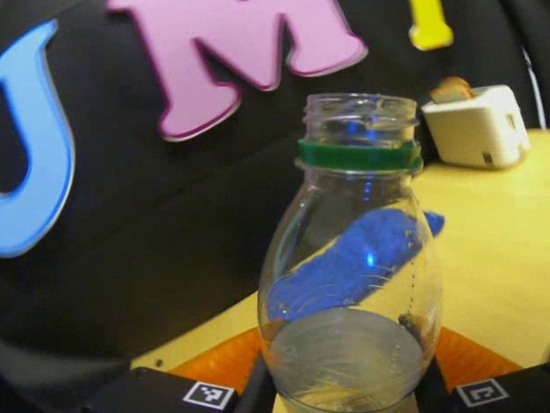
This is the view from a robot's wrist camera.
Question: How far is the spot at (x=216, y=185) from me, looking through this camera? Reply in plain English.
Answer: The spot at (x=216, y=185) sits 16.3 in from the camera.

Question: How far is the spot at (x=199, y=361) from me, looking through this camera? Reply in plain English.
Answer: The spot at (x=199, y=361) sits 3.8 in from the camera.

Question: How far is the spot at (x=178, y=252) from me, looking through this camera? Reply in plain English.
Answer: The spot at (x=178, y=252) sits 16.8 in from the camera.

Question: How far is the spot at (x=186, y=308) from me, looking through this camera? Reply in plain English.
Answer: The spot at (x=186, y=308) sits 18.2 in from the camera.

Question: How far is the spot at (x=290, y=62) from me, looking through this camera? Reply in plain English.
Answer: The spot at (x=290, y=62) sits 14.8 in from the camera.

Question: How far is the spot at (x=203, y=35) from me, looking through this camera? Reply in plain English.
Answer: The spot at (x=203, y=35) sits 12.6 in from the camera.

